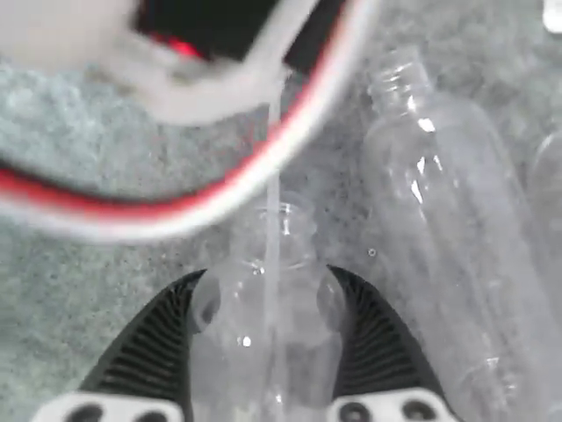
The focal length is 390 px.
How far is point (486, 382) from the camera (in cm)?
14.6
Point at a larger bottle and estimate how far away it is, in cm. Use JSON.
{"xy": [469, 264], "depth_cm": 14.5}
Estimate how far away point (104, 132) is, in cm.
14.1
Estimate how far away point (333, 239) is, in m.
0.145
